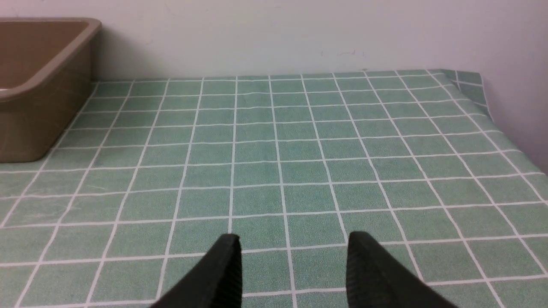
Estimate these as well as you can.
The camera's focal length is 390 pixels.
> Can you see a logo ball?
no
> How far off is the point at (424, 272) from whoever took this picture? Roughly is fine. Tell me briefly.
The distance between the lens and the point at (424, 272) is 0.29m.
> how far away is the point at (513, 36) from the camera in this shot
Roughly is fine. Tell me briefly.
The z-distance from the camera to the point at (513, 36) is 0.58m.
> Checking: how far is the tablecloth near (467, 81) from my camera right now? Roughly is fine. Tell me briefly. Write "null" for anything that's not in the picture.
The tablecloth near (467, 81) appears at a camera distance of 0.59m.
